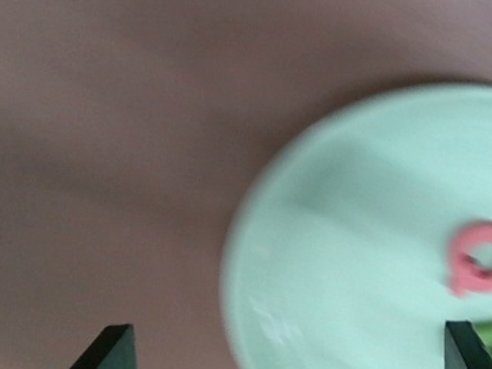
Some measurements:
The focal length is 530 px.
Is the pale mint green plate at <338, 301> still farther away than 8 inches along the line the tool tip is pointing? Answer yes or no.
no
Is the pale mint green plate at <338, 301> within 0.7 inches of the gripper's line of approach? Answer yes or no.
no
